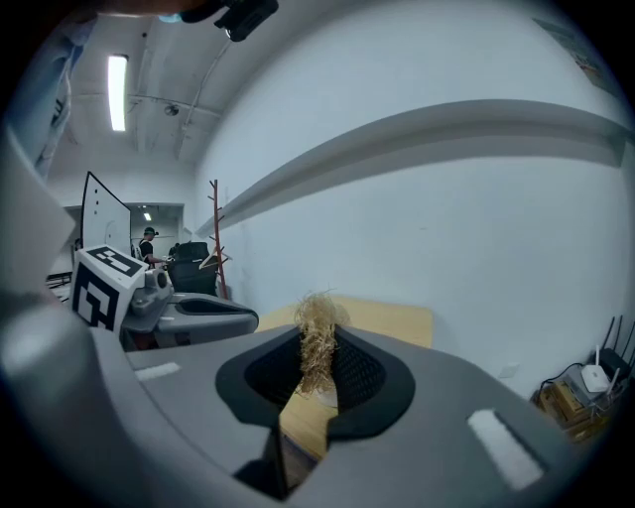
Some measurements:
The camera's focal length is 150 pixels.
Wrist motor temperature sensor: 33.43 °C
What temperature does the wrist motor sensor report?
33.43 °C

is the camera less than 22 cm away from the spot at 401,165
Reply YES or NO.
NO

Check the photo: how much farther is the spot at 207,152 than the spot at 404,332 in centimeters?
By about 146.7 cm.

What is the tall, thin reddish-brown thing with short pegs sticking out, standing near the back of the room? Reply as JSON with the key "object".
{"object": "coat rack"}

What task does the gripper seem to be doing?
It seems to be gripping or picking up a tuft of straw-like fibres.

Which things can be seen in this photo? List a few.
Gripper jaws, fibre tuft, marker cube, whiteboard, coat stand, person, ceiling light

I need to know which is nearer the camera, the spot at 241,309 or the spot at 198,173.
The spot at 241,309.

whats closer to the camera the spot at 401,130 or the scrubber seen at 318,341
The scrubber seen at 318,341 is nearer the lens.

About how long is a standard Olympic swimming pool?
A standard Olympic swimming pool is 50 metres long.

